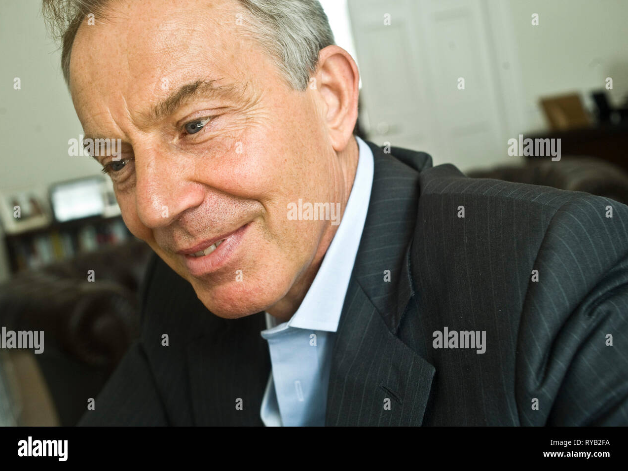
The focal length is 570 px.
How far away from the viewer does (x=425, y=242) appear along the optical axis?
0.80 m

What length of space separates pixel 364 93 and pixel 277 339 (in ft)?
12.7

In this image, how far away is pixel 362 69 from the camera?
4684 mm

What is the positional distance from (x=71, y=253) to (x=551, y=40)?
4.32 metres

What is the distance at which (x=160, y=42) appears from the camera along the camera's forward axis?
0.73m

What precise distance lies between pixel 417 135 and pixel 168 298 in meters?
4.10

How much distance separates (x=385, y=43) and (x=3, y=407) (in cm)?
421

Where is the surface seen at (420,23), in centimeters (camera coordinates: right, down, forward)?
(93, -186, 498)

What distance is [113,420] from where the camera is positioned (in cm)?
109

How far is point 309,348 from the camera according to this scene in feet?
3.15

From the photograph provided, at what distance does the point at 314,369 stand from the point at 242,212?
33cm

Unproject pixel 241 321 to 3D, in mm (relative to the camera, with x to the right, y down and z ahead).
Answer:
(-140, 166, 1094)

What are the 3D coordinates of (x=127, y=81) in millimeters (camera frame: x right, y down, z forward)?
(-242, -200, 735)

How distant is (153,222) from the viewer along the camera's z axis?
29.2 inches

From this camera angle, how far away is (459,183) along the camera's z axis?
2.66 feet

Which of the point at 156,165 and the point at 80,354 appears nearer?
the point at 156,165

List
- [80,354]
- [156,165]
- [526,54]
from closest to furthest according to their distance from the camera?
[156,165] < [80,354] < [526,54]

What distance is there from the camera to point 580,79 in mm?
4888

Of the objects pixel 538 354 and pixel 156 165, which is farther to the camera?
pixel 156 165

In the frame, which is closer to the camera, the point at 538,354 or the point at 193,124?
the point at 538,354

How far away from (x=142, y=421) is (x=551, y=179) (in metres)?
1.40

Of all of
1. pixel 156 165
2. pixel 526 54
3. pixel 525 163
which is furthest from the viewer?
pixel 526 54

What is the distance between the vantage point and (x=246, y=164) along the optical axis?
77 cm
